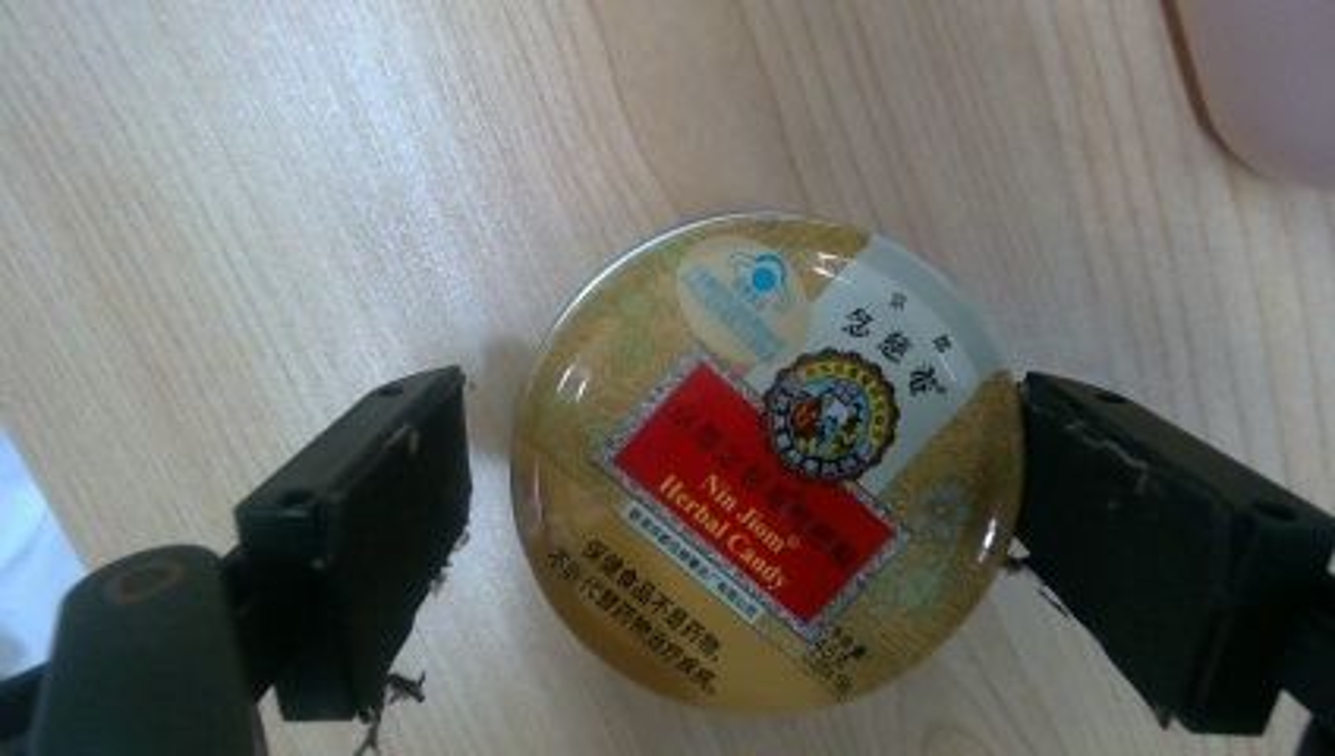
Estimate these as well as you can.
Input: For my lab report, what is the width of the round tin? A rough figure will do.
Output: 6cm
